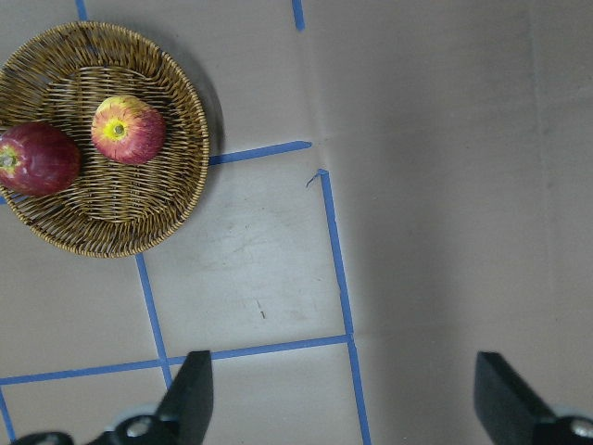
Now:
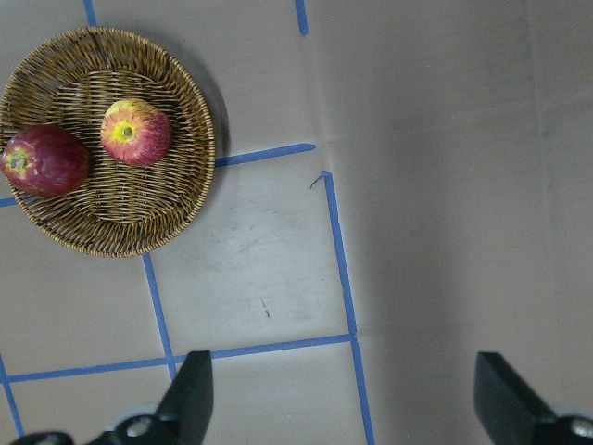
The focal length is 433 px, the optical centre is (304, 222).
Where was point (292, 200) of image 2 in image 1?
[288, 199]
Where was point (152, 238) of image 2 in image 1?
[145, 238]
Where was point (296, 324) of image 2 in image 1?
[292, 325]
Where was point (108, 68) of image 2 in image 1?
[100, 63]
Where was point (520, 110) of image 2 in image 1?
[520, 107]
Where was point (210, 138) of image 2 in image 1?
[204, 136]
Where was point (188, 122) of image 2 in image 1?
[182, 119]
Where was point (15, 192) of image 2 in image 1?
[4, 191]
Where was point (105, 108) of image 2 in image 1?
[96, 104]
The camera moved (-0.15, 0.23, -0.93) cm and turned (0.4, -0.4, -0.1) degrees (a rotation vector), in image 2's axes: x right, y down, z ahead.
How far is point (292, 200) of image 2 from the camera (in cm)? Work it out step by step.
In image 1: (288, 199)
Lens distortion: small
With the camera's turn undone = (288, 199) rotated by (-0.4, 0.4, 0.1) degrees = (291, 202)
Parallax in y = 202 - 200 = 2 px, too small to triangulate
Estimated depth ≈ 51.1 cm
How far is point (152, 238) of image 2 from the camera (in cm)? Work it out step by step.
In image 1: (145, 238)
Lens distortion: small
With the camera's turn undone = (145, 238) rotated by (-0.4, 0.4, 0.1) degrees = (148, 241)
Parallax in x = 148 - 152 = -4 px, too small to triangulate
Estimated depth ≈ 49.9 cm
